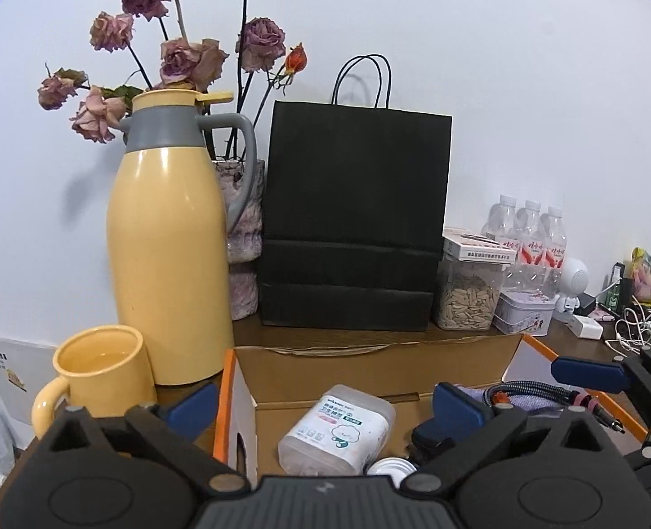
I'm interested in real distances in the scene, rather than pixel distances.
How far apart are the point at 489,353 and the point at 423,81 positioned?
18.06 inches

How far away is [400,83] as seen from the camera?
1.671 feet

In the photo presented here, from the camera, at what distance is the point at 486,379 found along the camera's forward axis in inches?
13.59

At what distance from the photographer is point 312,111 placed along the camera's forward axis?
0.429m

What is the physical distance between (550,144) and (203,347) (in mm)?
707

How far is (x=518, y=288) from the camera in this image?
0.535m

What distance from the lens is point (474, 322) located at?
49.5 cm

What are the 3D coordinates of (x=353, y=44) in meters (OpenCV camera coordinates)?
(0.047, -0.386, 0.488)

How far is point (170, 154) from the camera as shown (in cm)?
29.0

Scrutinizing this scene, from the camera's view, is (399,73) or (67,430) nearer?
(67,430)

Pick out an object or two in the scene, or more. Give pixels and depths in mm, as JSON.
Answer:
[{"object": "dark wooden table", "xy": [564, 341], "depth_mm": 472}, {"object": "open brown cardboard carton", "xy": [371, 373], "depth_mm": 311}, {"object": "yellow thermos", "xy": [168, 260], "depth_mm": 296}]

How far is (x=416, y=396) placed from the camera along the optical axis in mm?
328

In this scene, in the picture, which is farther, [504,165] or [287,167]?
[504,165]

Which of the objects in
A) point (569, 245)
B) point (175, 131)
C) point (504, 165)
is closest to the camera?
point (175, 131)

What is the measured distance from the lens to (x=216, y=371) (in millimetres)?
347

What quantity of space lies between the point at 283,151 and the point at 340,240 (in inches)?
5.77

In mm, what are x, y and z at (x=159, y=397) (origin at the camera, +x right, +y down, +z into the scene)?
(-176, 136, 300)

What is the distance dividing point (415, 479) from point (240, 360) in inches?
9.80
